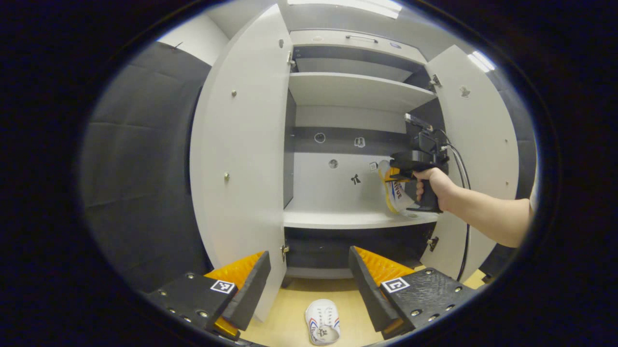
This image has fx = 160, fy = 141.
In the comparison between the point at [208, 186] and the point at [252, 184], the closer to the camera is the point at [208, 186].
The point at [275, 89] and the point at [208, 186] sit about 10.2 inches from each other.
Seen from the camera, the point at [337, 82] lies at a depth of 15.6 inches.
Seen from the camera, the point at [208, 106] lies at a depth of 4.0 inches.
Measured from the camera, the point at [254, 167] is 8.5 inches away.
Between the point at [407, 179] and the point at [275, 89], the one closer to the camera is the point at [275, 89].
